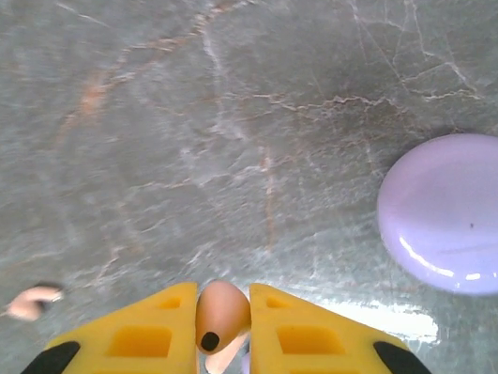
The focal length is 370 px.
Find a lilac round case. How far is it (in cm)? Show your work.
Pixel: (449, 201)
Endpoints: (449, 135), (449, 290)
Apparent size = 290 - 135 = 155 px
Physical size ≈ 4.8 cm
Distance from the camera = focal length * physical size / apparent size = 370 * 4.8 / 155 = 11.5 cm
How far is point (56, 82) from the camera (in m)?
0.171
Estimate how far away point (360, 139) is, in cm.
13.0
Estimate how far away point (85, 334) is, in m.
0.066
